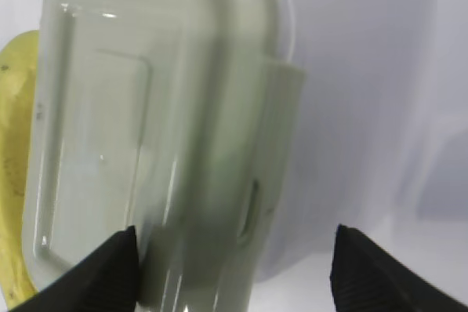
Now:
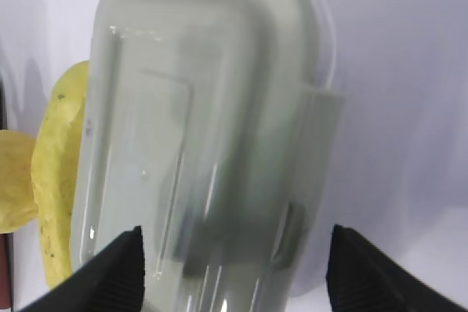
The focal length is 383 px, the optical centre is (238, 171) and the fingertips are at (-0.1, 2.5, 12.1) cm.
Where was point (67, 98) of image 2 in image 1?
[12, 69]
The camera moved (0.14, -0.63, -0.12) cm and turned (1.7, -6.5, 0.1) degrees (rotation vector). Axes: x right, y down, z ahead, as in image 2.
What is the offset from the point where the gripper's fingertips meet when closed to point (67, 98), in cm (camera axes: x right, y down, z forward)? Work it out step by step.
Same point in image 1: (12, 69)
Lens distortion: small
Without the rotation = (12, 69) rotated by (-1.7, 6.5, -0.1) degrees = (68, 87)
Disparity in y = 87 - 98 = -11 px
Pixels from centre = 87 - 171 = -84 px
Depth = (focal length · move down - pixels from centre · move ahead) / disparity = (383 · (-0.63) - (-84) · (-0.12)) / (-11) = (-241.29 - 10.08) / (-11) = -251.37 / (-11) = 22.9 cm
Right of the camera = (x - centre x) · depth / focal length = (67 - 238) · 22.9 / 383 = -10.2 cm
Down from the camera = (y - centre y) · depth / focal length = (98 - 171) · 22.9 / 383 = -4.4 cm
Offset = (right, down, depth) - fingertips = (-10.2, -4.4, 22.9) - (-0.1, 2.5, 12.1) = (-10.1, -6.9, 10.8) cm
Between the fingers? no
